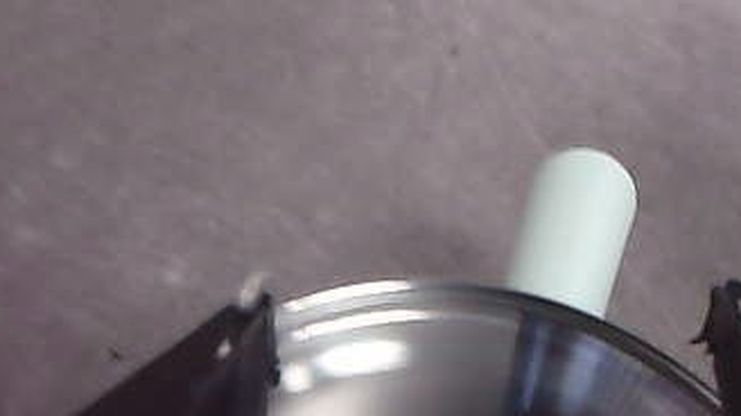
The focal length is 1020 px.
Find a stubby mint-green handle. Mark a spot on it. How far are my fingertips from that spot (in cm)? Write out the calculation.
Where the fingertips would meet: at (503, 319), depth ≈ 12.3 cm
Stubby mint-green handle: at (577, 224), depth ≈ 29.1 cm
Ahead = object depth − fingertip depth = 29.1 − 12.3 = 16.8 cm
Right of the fingertips ≈ 2.2 cm
Down from the fingertips ≈ 1.3 cm
Distance = √(ahead² + right² + down²) = √(16.8² + 2.2² + 1.3²) = 17.0 cm
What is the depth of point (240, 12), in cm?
53.7
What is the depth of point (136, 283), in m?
0.402
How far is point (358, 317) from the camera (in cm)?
22.2
